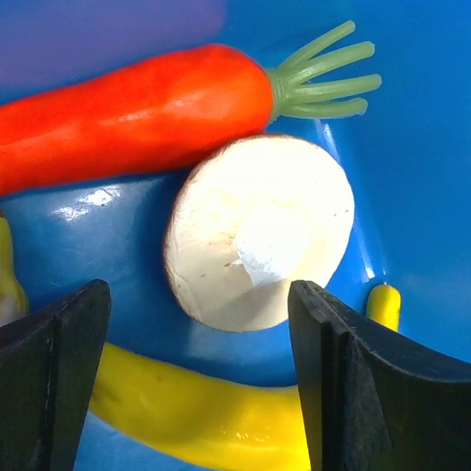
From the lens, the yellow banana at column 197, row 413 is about 150 mm away.
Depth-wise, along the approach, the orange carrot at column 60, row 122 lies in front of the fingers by 29 mm.
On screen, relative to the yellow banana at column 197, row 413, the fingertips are higher.
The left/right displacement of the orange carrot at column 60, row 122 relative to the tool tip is 41 mm to the left.
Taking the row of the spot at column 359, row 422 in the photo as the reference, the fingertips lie above it.
